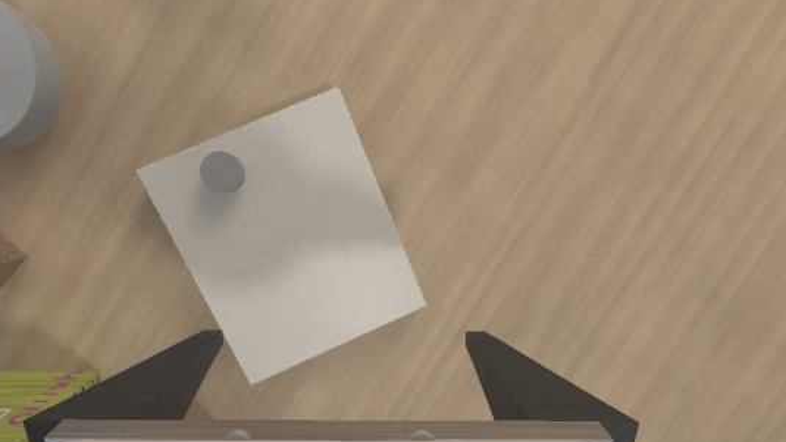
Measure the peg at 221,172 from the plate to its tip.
About 10 mm.
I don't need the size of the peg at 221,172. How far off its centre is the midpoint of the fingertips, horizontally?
About 73 mm.
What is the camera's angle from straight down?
About 13°.
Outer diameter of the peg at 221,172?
About 17 mm.
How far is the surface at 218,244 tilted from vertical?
About 90°.
